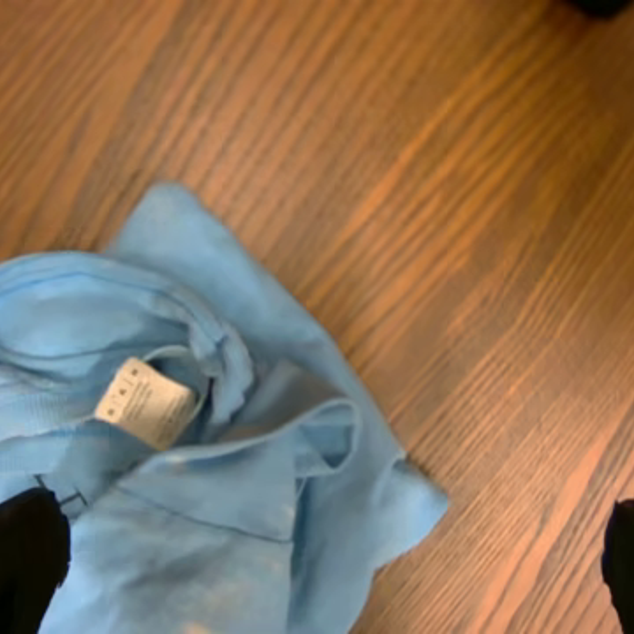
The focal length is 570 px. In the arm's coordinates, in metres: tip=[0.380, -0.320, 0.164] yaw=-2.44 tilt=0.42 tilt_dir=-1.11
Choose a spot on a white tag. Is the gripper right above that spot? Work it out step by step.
White tag: pixel (148, 404)
Spot straight below the gripper: (299, 392)
Gap right in the image: about -0.056 m
Gap up in the image: about -0.004 m
Image right, in the arm's axes = (cos(yaw), sin(yaw)) = (cos(-2.44), sin(-2.44)) = (-0.764, -0.645)
Image up, in the arm's axes = (-sin(yaw), cos(yaw)) = (0.645, -0.764)
Move = gap right * image right + gap up * image up = -0.056 * (-0.764, -0.645) + (-0.004) * (0.645, -0.764) = (0.040, 0.039) m
Goal = tip + move = (0.380, -0.320) + (0.040, 0.039) = (0.420, -0.281) m
Distance to move = sqrt(0.040^2 + 0.039^2) = 0.056 m
Lined up (within 0.02 m)? 0.056 >= 0.02, so no
